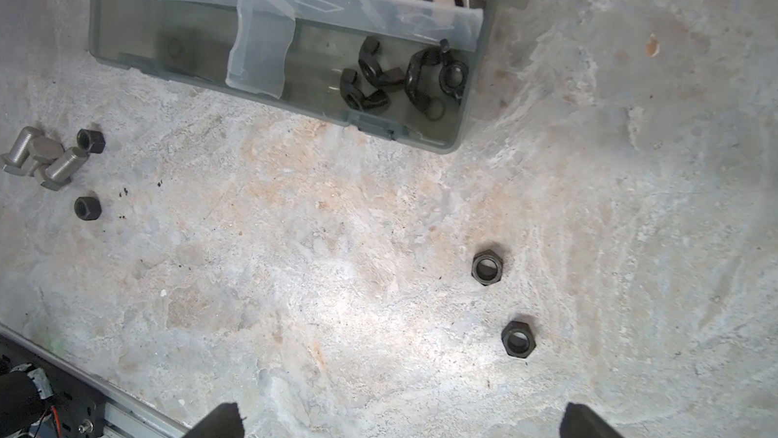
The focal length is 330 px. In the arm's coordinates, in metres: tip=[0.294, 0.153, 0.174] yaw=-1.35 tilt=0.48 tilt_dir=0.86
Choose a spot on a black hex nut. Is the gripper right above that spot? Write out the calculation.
Black hex nut: at (91, 140)
Spot straight below the gripper: (459, 287)
Offset right in the picture ≈ -0.355 m
Offset up in the picture ≈ 0.118 m
Picture right, in the arm's axes = (cos(yaw), sin(yaw)) = (cos(-1.35), sin(-1.35)) = (0.219, -0.976)
Picture up, in the arm's axes = (-sin(yaw), cos(yaw)) = (0.976, 0.219)
Move = offset right × picture right + offset up × picture up = -0.355 × (0.219, -0.976) + 0.118 × (0.976, 0.219) = (0.037, 0.372) m
Goal = tip + move = (0.294, 0.153) + (0.037, 0.372) = (0.331, 0.525) m
Distance to move = √(0.037² + 0.372²) = 0.374 m
Lined up (within 0.02 m)? 0.374 ≥ 0.02, so no
